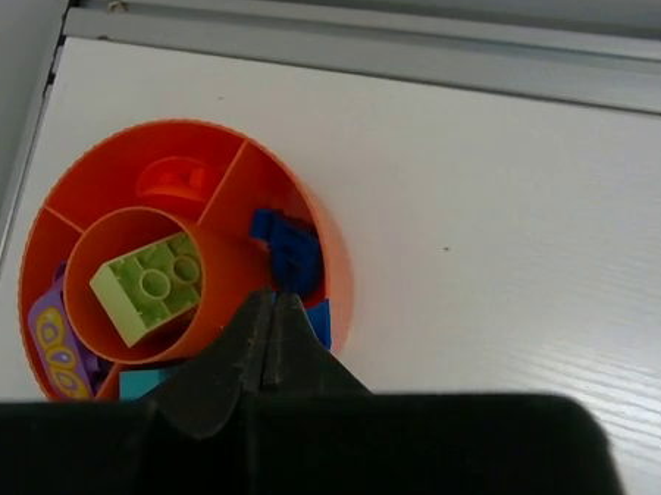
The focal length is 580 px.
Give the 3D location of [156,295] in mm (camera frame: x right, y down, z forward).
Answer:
(-69, 19, 226)

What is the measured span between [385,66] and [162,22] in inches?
6.34

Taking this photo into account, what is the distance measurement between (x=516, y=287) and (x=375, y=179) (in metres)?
0.10

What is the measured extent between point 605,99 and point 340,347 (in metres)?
0.19

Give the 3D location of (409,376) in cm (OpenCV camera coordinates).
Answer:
(4.2, 6.9, 31.2)

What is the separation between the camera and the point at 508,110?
1.033ft

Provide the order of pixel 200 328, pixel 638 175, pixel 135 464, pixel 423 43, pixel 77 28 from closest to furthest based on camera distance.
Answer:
1. pixel 135 464
2. pixel 200 328
3. pixel 638 175
4. pixel 423 43
5. pixel 77 28

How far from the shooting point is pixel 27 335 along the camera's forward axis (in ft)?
0.83

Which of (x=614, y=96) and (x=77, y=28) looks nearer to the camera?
(x=614, y=96)

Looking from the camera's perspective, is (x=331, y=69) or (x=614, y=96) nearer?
(x=614, y=96)

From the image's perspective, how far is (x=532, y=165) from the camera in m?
0.31

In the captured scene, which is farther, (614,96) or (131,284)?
(614,96)

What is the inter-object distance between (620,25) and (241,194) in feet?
0.78

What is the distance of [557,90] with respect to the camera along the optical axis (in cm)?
31.9

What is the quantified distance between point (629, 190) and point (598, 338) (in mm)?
77

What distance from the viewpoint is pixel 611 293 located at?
0.970ft

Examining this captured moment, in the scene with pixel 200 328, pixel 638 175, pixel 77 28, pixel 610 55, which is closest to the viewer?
pixel 200 328

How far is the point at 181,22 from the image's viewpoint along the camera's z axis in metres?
0.38

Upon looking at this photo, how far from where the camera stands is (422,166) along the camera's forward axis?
0.32 m

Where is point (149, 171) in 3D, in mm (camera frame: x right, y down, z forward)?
(-92, -39, 285)

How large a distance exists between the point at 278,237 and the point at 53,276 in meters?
0.11

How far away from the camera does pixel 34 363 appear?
25.1 centimetres

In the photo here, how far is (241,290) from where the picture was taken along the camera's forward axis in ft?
0.82
